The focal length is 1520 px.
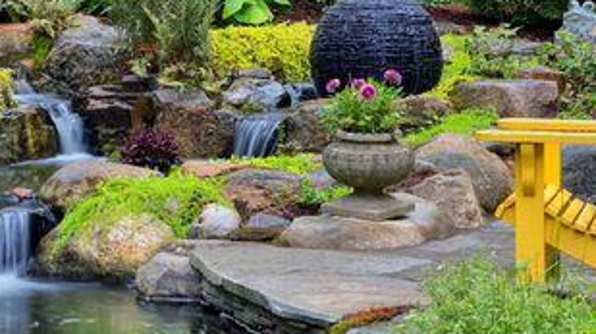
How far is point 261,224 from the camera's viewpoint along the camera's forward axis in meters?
8.59

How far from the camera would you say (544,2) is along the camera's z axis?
44.6 ft

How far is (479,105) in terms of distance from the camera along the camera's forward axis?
10983mm

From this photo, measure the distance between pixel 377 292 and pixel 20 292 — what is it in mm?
2394

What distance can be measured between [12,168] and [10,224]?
210 cm

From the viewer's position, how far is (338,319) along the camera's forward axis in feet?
21.5

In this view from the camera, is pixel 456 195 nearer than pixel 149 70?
Yes

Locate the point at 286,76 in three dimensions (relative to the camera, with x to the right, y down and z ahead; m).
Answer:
(-0.10, -0.77, 12.88)

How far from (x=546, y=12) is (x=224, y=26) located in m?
2.94

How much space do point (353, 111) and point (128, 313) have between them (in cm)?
177

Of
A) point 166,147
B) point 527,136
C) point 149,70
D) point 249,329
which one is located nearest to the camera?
point 527,136

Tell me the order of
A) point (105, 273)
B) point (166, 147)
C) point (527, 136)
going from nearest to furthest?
point (527, 136) < point (105, 273) < point (166, 147)

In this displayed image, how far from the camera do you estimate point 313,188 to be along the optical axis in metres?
9.09

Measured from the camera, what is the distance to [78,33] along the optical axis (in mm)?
13048

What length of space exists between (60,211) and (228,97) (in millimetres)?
2874

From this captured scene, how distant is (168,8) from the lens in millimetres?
12538

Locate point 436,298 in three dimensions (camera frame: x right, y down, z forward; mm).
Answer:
(500, 472, 5487)

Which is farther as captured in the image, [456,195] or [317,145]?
[317,145]

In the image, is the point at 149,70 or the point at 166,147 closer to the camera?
the point at 166,147

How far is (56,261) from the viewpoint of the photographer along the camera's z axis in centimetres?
883

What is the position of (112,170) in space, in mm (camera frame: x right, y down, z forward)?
(-1165, 24, 9549)

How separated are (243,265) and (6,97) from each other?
16.2 ft

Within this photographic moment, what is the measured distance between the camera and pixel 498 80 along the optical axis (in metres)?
11.3
